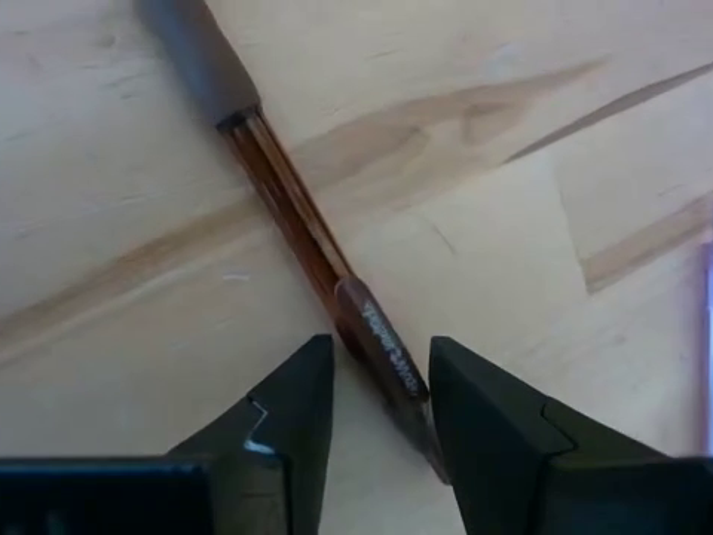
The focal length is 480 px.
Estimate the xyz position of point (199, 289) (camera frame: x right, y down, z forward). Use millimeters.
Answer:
(-33, 4, 99)

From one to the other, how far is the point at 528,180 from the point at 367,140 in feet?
0.145

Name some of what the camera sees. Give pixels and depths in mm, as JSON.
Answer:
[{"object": "brown pen", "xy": [306, 216], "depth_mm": 103}]

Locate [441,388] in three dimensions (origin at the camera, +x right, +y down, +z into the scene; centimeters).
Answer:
(1.6, 2.3, 9.3)

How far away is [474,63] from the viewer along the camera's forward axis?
4.54 inches

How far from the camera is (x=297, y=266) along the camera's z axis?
106 mm

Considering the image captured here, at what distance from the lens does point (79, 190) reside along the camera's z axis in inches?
3.53

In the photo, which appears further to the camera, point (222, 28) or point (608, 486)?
point (222, 28)

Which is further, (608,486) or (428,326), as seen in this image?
(428,326)

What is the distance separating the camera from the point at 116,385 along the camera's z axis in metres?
0.095

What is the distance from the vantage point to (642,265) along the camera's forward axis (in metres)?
0.140

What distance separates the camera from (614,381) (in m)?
0.141

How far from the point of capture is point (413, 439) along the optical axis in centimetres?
11.8

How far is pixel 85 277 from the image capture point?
9.1 centimetres

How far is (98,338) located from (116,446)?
0.91 inches

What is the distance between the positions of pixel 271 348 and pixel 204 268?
23mm

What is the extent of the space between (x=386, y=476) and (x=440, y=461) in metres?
0.014

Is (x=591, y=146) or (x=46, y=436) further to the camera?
(x=591, y=146)
